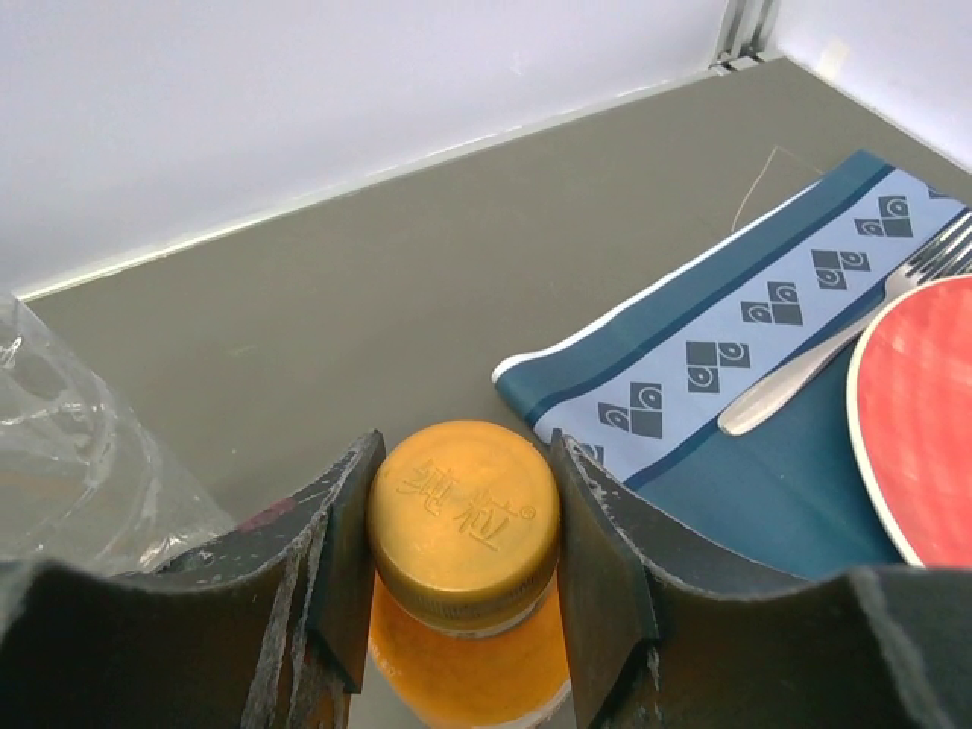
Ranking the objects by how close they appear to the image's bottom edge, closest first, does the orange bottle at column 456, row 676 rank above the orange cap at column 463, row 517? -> yes
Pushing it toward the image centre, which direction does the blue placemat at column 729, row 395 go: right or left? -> left
